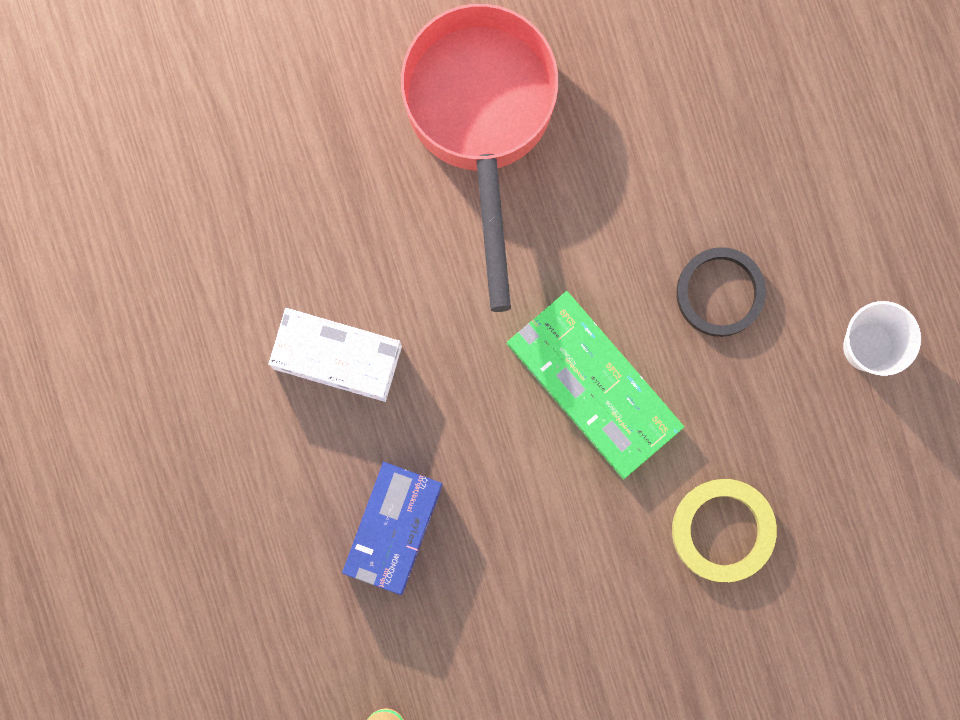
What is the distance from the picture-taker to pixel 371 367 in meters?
2.671

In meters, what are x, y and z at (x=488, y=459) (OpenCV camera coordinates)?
(0.009, 0.110, 2.738)

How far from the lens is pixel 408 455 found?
2.738m

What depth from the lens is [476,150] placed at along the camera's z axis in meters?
2.761

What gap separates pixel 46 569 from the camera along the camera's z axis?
2728mm

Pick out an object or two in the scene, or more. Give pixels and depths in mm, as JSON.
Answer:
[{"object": "box", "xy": [595, 385], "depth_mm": 2712}, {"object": "pot", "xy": [481, 105], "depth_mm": 2765}]

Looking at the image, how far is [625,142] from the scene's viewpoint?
108.90 inches

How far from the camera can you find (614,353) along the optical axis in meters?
2.715

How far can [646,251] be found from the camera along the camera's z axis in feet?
9.043

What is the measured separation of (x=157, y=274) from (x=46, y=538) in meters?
0.316

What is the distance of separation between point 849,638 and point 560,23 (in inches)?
29.67

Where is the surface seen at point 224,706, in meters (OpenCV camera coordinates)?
(-0.280, 0.379, 2.716)

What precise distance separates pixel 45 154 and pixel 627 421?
71.2cm

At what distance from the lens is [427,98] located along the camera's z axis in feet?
9.074

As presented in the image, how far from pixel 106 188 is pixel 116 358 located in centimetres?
19.0
